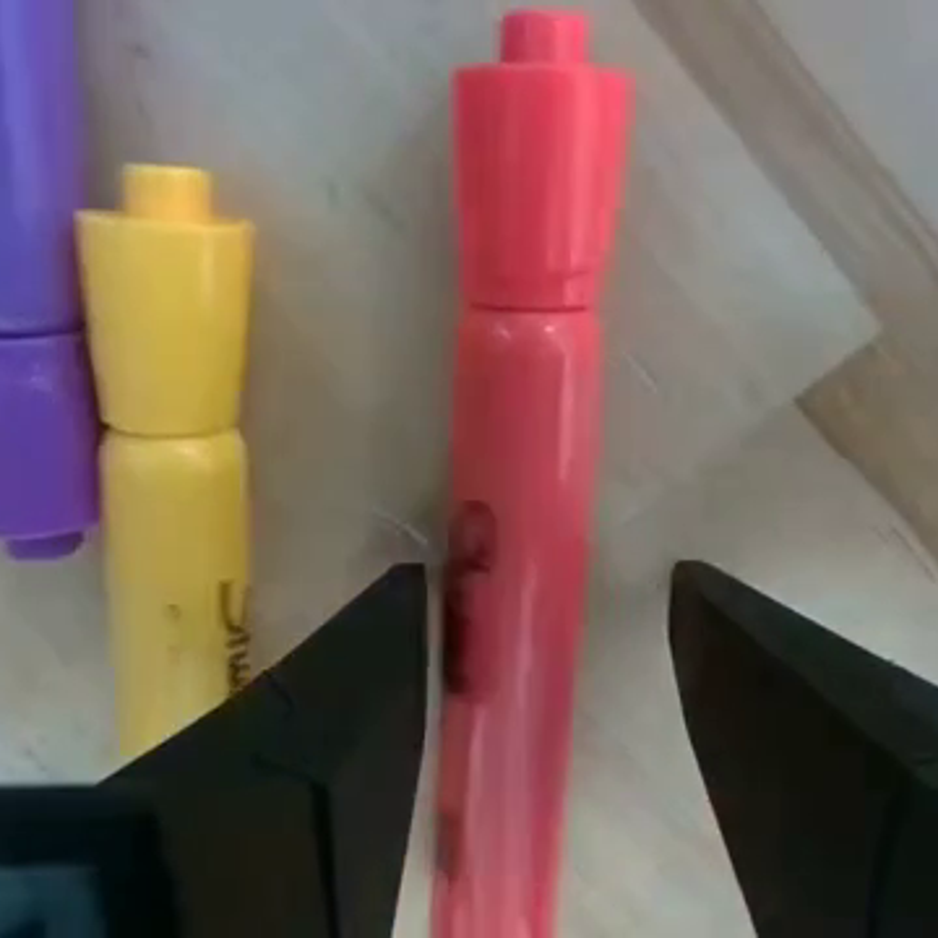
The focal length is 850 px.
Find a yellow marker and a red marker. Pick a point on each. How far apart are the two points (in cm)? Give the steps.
Yellow marker: pixel (173, 470), depth ~ 9.7 cm
Red marker: pixel (530, 392), depth ~ 8.9 cm
Offset in the image plane ~ 4.2 cm
Depth offset = 9.7 - 8.9 = 0.8 cm
Distance = sqrt(offset in the image plane**2 + depth offset**2) = sqrt(4.2**2 + 0.8**2) = 4.3 cm
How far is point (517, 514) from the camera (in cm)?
9.2
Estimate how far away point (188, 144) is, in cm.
10.3
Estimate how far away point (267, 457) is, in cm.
11.4
